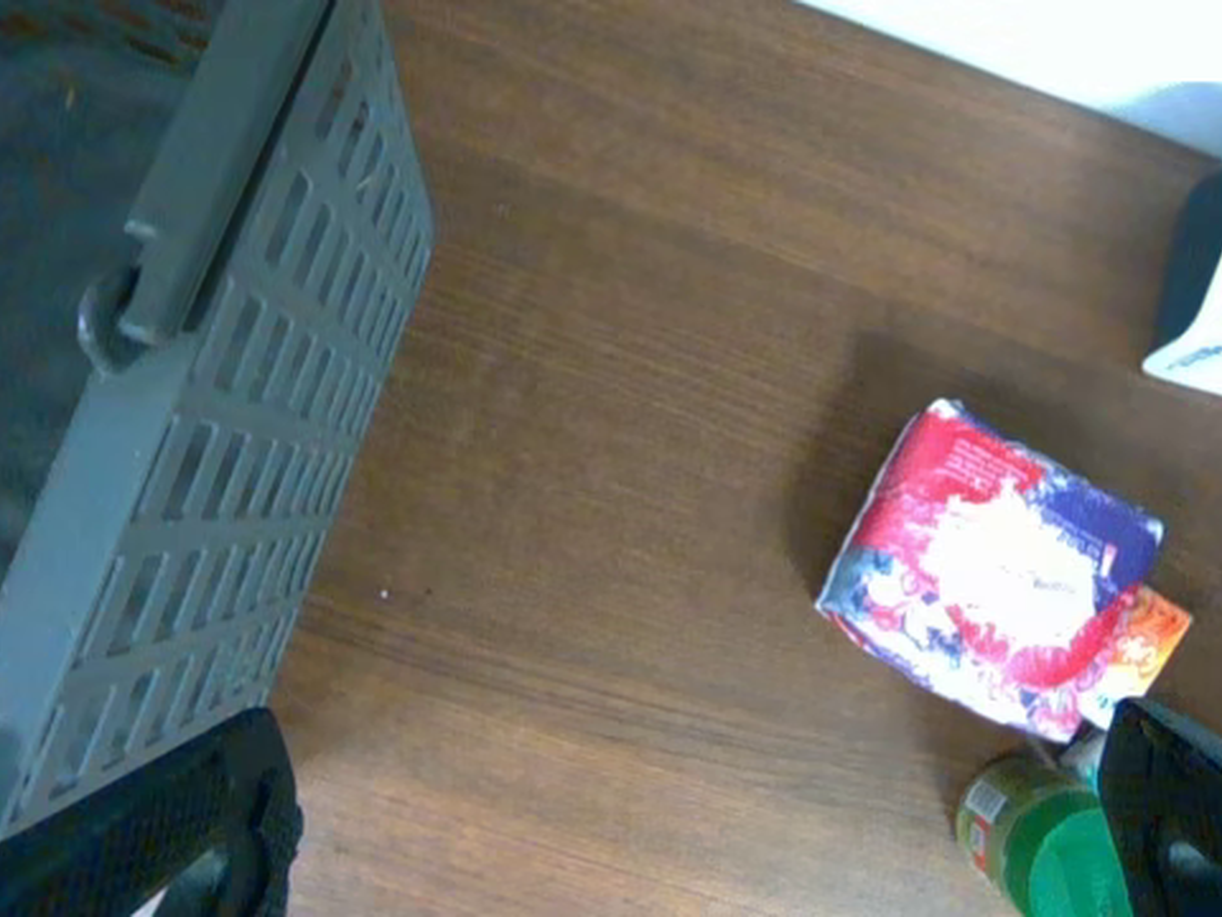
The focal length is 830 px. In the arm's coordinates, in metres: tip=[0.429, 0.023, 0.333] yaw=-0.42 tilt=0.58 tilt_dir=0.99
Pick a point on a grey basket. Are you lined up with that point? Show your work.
Grey basket: at (255, 281)
Where the gripper would land: (635, 597)
Offset right in the picture ≈ -0.102 m
Offset up in the picture ≈ 0.090 m
Picture right, in the arm's axes = (cos(yaw), sin(yaw)) = (cos(-0.42), sin(-0.42)) = (0.913, -0.408)
Picture up, in the arm's axes = (-sin(yaw), cos(yaw)) = (0.408, 0.913)
Move = offset right * picture right + offset up * picture up = -0.102 * (0.913, -0.408) + 0.090 * (0.408, 0.913) = (-0.056, 0.124) m
New position = tip + move = (0.429, 0.023) + (-0.056, 0.124) = (0.373, 0.147) m
Distance to move = sqrt((-0.056)^2 + 0.124^2) = 0.136 m
Lined up (within 0.02 m)? 0.136 >= 0.02, so no
